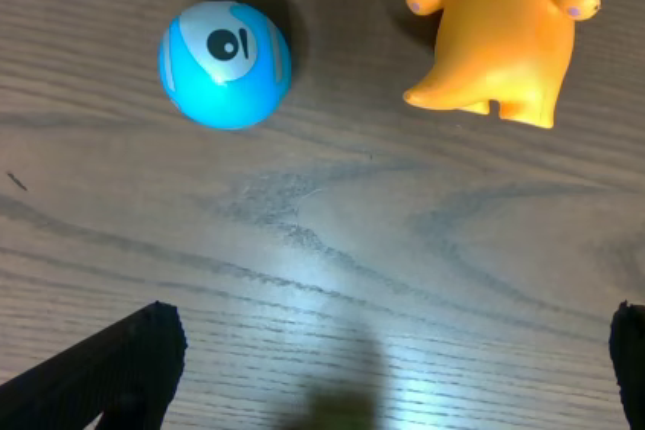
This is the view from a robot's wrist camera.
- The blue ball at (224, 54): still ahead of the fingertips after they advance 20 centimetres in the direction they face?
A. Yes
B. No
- B. No
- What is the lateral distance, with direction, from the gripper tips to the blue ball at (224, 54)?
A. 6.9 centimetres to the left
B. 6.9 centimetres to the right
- A. 6.9 centimetres to the left
